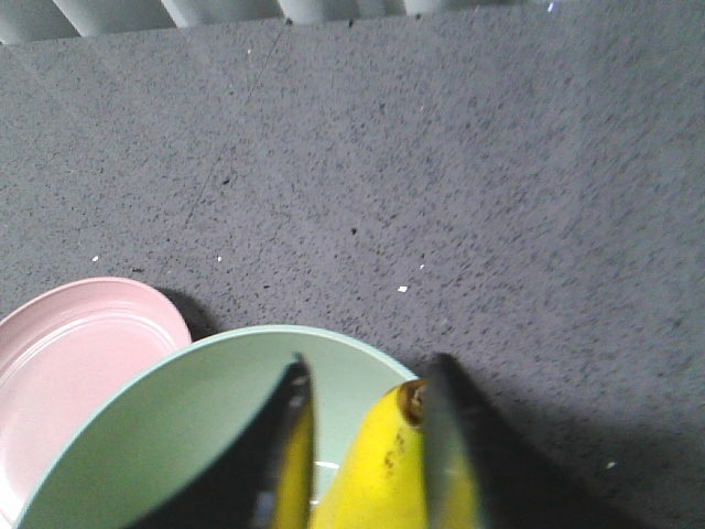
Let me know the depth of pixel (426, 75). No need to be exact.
44 cm
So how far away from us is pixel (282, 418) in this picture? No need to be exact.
10 cm
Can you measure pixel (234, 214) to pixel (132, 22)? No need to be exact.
35 cm
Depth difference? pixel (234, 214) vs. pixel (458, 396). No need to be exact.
32 cm
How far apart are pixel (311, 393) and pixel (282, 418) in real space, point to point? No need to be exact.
4 cm
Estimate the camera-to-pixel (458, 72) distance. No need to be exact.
43 cm
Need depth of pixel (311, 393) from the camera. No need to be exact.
13 cm
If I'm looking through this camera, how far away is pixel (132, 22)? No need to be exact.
62 cm
